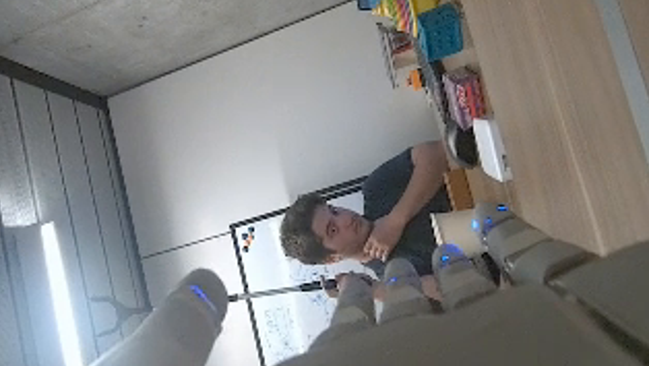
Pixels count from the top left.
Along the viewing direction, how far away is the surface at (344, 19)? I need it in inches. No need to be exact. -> Somewhere near 91 inches.
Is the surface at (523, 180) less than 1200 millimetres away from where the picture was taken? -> Yes
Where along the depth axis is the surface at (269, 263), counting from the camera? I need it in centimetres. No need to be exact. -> It's about 212 centimetres away.
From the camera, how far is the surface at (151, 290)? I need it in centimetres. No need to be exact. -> It's about 243 centimetres away.
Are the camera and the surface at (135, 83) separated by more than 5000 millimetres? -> No
